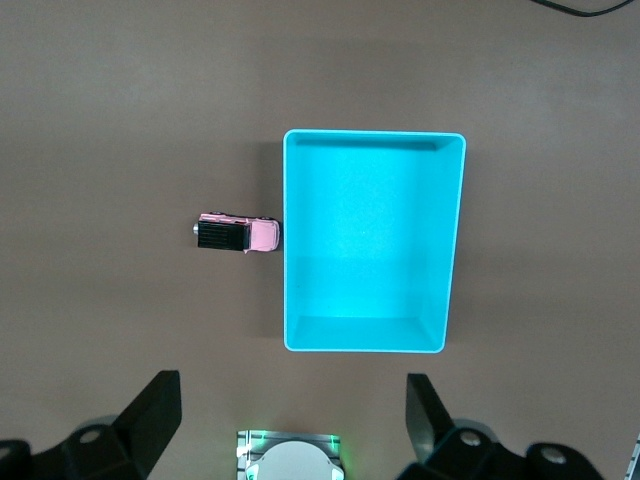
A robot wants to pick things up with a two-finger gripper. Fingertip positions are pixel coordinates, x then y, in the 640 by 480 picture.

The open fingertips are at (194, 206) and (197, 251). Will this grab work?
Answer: No

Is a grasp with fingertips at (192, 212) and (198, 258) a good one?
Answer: No

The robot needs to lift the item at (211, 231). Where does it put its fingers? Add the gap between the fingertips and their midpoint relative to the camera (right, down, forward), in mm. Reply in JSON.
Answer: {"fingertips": [[233, 207], [233, 252]], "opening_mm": 73, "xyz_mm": [-141, -18, 617]}

